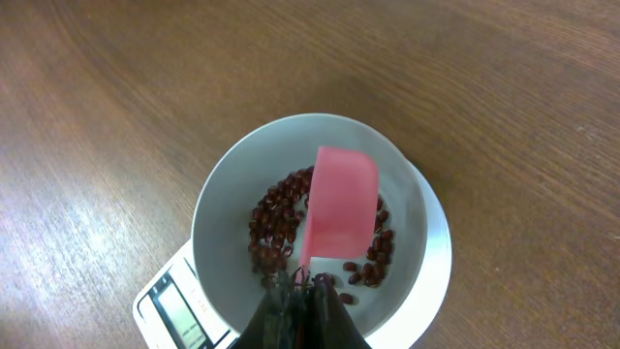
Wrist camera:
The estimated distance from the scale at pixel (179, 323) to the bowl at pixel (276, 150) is 0.14 m.
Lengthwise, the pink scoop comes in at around 0.04 m.
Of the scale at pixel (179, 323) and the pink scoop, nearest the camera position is the pink scoop.
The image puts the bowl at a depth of 0.20 m.
